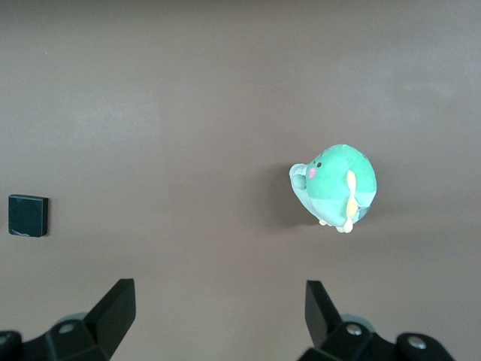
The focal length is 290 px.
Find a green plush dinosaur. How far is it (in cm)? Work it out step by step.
Location: (335, 184)
Edge pixels: (321, 154), (354, 223)
Span in the image = √((354 − 321)² + (223 − 154)²) = 76 px
Real span ≈ 11.3 cm
Distance = focal length × real span ÷ span in the image = 290 × 11.3 ÷ 76 = 43.1 cm
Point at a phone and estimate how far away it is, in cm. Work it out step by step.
Location: (28, 215)
Edge pixels: (28, 195), (28, 236)
Span in the image = 236 − 195 = 41 px
Real span ≈ 8.7 cm
Distance = focal length × real span ÷ span in the image = 290 × 8.7 ÷ 41 = 61.5 cm
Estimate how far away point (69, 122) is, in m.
0.593
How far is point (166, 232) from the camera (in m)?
0.615
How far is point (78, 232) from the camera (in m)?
0.620
